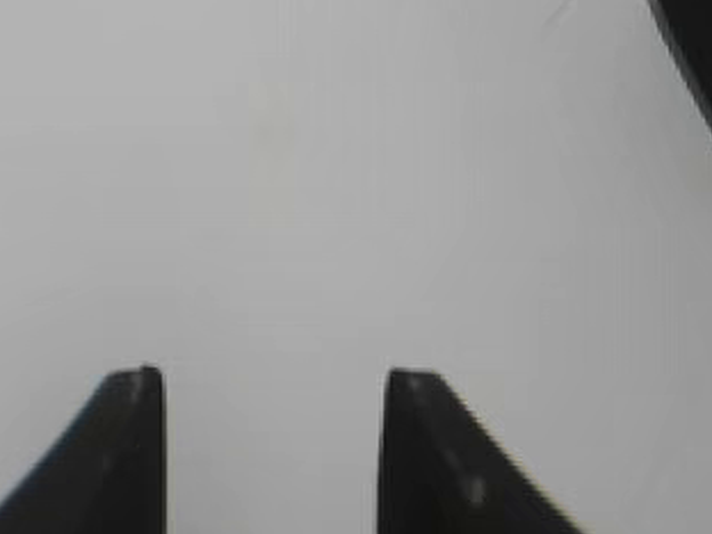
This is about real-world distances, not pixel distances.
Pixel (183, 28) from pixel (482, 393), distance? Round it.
Looks like 22 centimetres.
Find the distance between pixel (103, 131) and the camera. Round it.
About 46 centimetres.
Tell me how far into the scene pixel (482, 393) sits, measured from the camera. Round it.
It's 40 centimetres away.
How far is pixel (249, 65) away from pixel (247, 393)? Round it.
Around 16 centimetres.
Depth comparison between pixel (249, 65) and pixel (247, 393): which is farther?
Pixel (249, 65) sits farther back.
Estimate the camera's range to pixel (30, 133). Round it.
The camera is 45 centimetres from pixel (30, 133).
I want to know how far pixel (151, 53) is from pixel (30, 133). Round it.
Somewhere around 7 centimetres.
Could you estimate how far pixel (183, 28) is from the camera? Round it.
50 centimetres from the camera.
